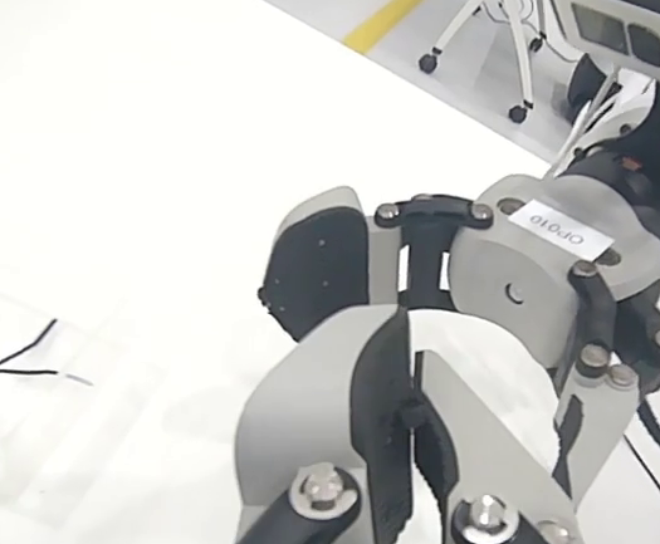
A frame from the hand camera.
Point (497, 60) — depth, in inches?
113.1 in
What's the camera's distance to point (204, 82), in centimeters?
50.7 cm
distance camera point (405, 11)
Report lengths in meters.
2.964 m
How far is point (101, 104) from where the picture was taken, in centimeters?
44.3 cm
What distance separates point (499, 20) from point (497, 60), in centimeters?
48.0 cm
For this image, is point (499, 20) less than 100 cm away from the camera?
no
